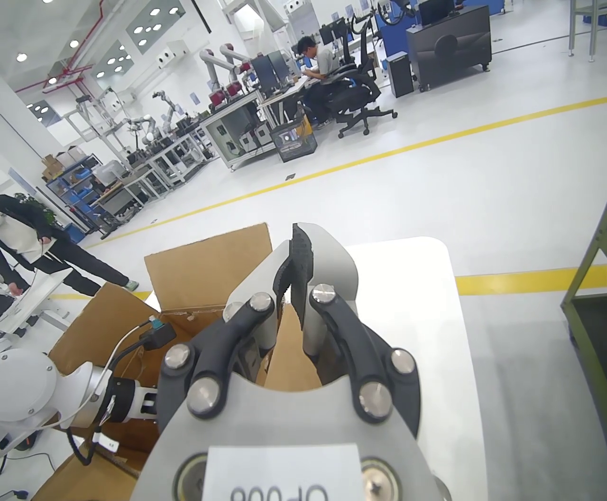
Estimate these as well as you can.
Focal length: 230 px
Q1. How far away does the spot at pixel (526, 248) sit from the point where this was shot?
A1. about 94.6 centimeters

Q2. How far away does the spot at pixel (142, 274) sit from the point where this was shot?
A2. about 250.1 centimeters

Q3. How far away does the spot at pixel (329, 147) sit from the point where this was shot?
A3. about 274.5 centimeters

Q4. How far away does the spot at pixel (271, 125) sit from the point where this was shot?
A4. about 312.5 centimeters

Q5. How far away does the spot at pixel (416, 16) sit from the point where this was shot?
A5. about 270.1 centimeters

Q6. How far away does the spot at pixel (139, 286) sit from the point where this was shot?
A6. about 232.8 centimeters

